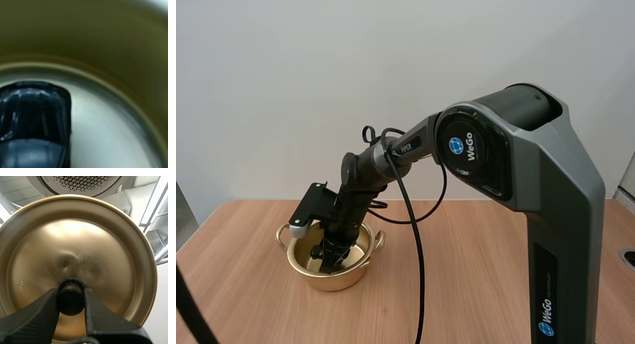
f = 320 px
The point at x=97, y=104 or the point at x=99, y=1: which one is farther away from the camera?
The point at x=97, y=104
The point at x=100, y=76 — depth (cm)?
Approximately 13.9 cm
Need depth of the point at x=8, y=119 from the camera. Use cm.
Approximately 10.2 cm
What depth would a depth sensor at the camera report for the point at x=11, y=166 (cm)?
Approximately 9.9 cm
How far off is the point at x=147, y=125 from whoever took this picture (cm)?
Approximately 14.0 cm
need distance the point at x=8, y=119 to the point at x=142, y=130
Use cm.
Approximately 6.4 cm
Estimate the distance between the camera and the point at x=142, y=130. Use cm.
Approximately 14.1 cm
